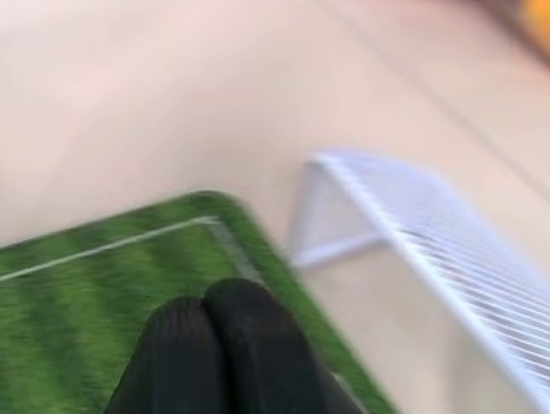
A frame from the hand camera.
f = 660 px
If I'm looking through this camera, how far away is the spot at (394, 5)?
approx. 0.428 m
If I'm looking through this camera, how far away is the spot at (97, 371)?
approx. 0.207 m
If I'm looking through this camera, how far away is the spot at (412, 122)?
approx. 0.342 m
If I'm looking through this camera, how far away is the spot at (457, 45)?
approx. 0.402 m
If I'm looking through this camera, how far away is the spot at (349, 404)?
approx. 0.067 m
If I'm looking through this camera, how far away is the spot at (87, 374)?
approx. 0.206 m
